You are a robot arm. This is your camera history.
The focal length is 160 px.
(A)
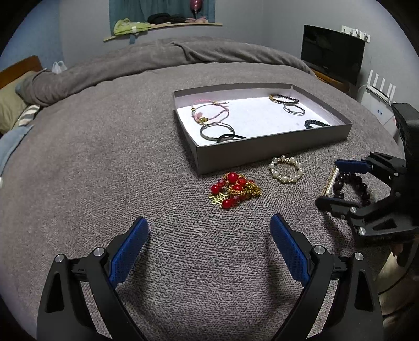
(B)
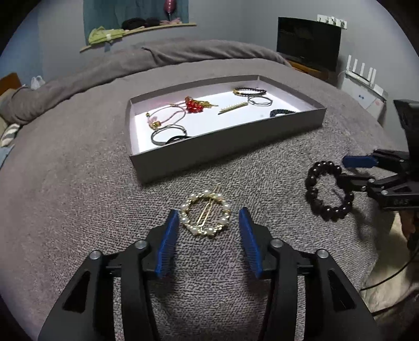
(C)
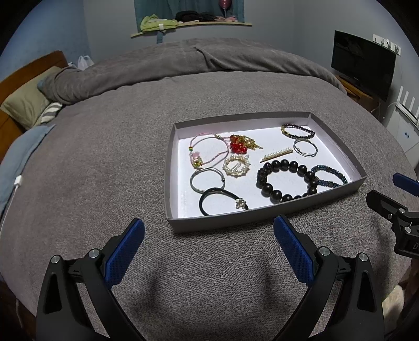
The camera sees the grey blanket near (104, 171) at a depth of 264 mm.
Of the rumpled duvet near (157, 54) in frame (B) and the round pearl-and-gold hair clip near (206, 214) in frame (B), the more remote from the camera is the rumpled duvet.
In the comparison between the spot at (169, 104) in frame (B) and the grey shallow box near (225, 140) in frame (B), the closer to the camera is the grey shallow box near (225, 140) in frame (B).
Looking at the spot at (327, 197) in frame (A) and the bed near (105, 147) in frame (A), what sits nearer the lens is the spot at (327, 197) in frame (A).
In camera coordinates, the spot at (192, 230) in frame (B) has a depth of 116 mm.
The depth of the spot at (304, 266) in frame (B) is 61 mm.
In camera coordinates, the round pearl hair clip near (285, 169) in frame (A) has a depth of 168 mm.
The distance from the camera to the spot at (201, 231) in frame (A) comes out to 124 mm.
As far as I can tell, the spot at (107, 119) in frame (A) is 290 mm from the camera.
